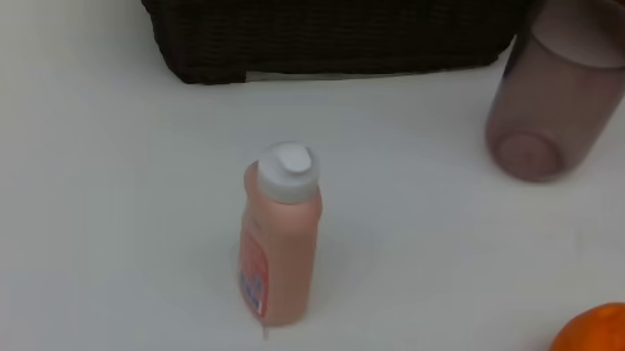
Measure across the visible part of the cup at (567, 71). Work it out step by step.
Real span ≈ 11.3 cm
Edge pixels: (505, 171), (612, 0)
Span in the image = √((612 - 505)² + (171 - 0)²) = 202 px
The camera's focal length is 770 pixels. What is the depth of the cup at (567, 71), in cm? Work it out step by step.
Distance = focal length · real span / span in the image = 770 · 11.3 / 202 = 43.1 cm
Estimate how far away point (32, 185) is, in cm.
47.7
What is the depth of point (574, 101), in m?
0.419
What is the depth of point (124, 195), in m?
0.473
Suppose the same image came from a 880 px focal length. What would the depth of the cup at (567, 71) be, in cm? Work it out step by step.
Distance = focal length · real span / span in the image = 880 · 11.3 / 202 = 49.2 cm
